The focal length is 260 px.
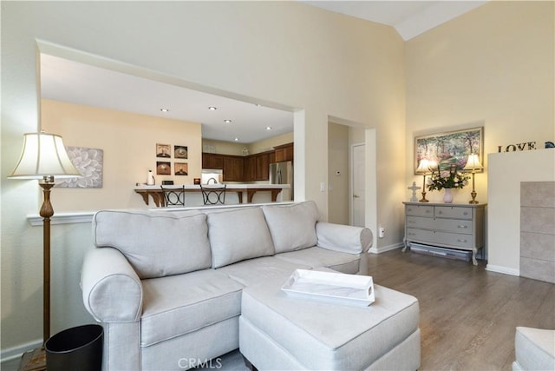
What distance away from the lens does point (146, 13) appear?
7.04ft

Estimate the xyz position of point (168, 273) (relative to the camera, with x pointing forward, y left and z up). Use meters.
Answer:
(1.80, 0.75, -0.60)

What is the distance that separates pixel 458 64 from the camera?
4.12 meters

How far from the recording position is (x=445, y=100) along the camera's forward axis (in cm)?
426

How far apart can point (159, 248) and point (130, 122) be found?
4.26 m

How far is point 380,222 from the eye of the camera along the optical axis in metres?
4.28

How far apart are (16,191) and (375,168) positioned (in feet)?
13.6

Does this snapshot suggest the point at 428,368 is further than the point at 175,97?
No

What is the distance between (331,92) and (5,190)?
333 cm

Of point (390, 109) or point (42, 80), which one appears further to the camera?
point (390, 109)

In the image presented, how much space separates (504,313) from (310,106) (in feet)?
9.06

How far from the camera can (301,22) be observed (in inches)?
126

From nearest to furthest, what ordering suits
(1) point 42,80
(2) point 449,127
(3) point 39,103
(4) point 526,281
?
(3) point 39,103
(4) point 526,281
(1) point 42,80
(2) point 449,127

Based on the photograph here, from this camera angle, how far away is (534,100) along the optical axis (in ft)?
11.2

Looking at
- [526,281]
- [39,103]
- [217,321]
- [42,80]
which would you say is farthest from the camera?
[42,80]

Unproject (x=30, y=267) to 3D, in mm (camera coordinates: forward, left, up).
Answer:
(1716, 1622, -536)

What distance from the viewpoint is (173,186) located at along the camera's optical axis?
438cm

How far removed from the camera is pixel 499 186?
10.7 ft

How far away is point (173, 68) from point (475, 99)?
425cm

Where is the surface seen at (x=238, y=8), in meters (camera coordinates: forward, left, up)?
(2.65, 0.40, 1.80)

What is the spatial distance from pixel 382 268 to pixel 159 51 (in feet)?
11.4

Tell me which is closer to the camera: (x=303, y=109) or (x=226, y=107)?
(x=303, y=109)

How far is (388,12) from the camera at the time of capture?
401 centimetres
